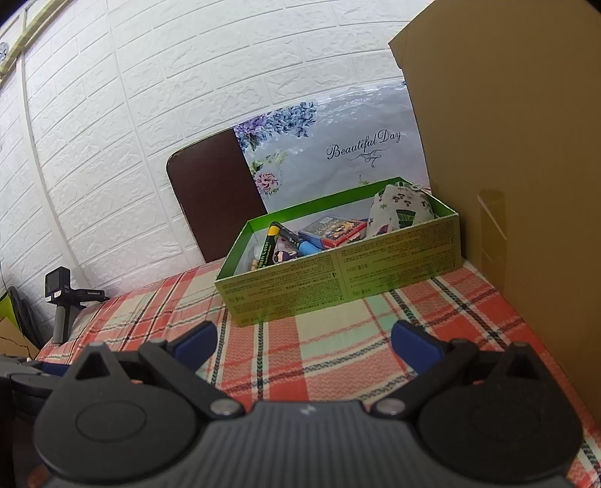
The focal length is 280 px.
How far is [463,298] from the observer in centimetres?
24.5

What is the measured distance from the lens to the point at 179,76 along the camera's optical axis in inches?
17.79

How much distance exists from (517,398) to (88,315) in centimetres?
76.7

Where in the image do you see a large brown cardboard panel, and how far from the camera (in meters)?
[526, 187], 0.146 meters

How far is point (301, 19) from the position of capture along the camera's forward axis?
1.433 ft

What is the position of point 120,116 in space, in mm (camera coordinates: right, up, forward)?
(-416, 317, 459)

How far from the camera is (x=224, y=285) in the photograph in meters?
0.298

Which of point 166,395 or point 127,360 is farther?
point 127,360

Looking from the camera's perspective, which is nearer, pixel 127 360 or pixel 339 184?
pixel 127 360

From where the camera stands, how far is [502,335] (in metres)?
0.184

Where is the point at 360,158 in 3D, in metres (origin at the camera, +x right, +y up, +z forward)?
(0.109, 0.210, 0.547)

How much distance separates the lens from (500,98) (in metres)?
0.134

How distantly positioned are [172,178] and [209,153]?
96mm

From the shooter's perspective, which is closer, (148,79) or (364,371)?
(364,371)

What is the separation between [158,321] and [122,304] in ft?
0.689

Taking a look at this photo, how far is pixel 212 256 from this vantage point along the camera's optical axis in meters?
0.593

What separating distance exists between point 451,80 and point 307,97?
1.285 feet

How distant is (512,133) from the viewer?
0.139m
